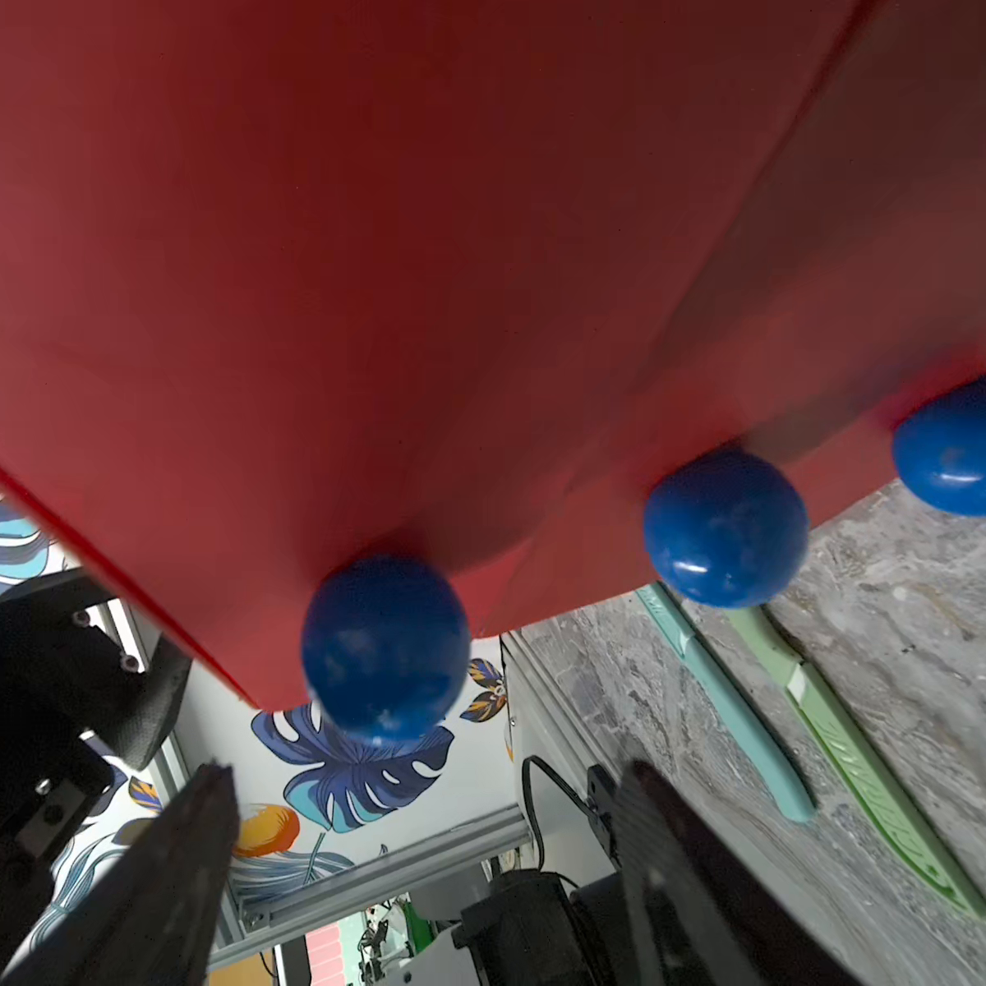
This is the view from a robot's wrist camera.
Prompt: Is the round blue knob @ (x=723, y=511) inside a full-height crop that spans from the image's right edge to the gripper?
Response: yes

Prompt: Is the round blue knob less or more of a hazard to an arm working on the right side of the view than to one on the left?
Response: more

